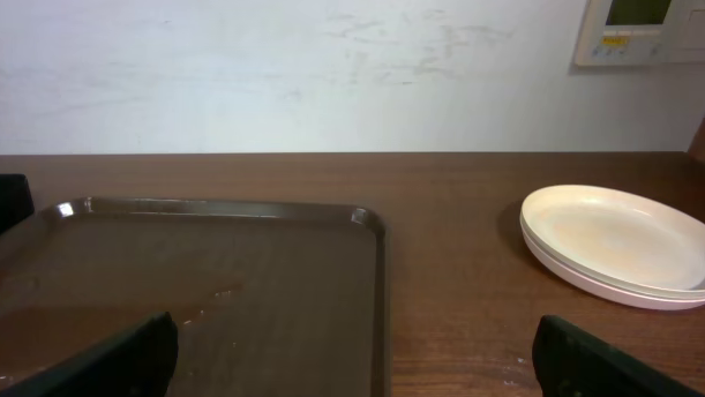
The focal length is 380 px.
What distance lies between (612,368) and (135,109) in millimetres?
676

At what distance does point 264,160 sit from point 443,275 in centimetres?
35.7

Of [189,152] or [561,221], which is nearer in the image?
[561,221]

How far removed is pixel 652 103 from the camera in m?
0.595

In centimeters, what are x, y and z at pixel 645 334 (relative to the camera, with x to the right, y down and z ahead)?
(23.8, 11.0, 30.2)

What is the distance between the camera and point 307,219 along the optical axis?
446mm

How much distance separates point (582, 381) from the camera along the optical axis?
76 millimetres

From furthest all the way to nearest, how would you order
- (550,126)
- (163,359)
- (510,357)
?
1. (550,126)
2. (510,357)
3. (163,359)

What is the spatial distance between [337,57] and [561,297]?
0.428m

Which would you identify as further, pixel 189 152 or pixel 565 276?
pixel 189 152

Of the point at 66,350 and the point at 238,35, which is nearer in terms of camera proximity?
the point at 66,350

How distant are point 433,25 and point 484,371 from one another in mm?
460

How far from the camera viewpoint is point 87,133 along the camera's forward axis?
0.610 m

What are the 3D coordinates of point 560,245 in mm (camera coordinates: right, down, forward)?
(225, 51, 403)

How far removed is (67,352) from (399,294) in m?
0.269

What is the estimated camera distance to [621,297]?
325 mm

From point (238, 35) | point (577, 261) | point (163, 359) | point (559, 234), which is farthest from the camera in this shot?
point (238, 35)

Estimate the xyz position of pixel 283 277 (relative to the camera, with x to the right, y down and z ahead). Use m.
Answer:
(-0.066, 0.076, 0.359)

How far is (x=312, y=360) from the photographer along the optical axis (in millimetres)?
279

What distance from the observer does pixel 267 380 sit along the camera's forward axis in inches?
10.44

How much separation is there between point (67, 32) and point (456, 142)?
61.1cm

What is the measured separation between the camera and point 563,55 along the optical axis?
0.559 metres

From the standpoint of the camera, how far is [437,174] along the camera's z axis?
0.555m
